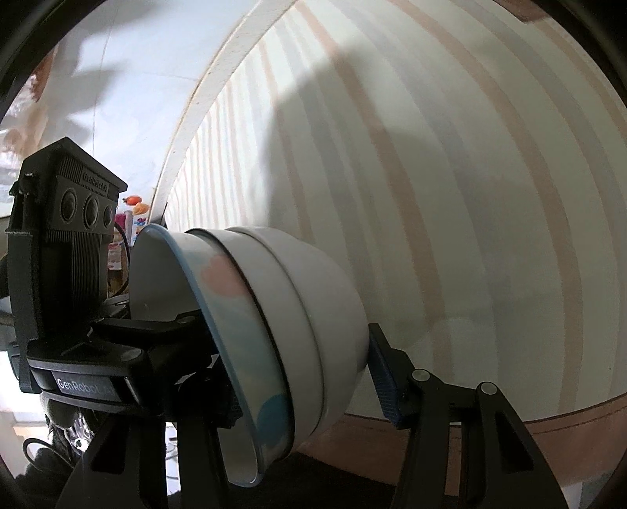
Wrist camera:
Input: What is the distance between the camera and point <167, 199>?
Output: Approximately 584 millimetres.
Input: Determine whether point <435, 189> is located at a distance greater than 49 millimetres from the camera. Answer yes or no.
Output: Yes.
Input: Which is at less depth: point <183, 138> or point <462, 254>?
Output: Point <462, 254>.
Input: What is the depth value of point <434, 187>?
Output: Approximately 110 millimetres.
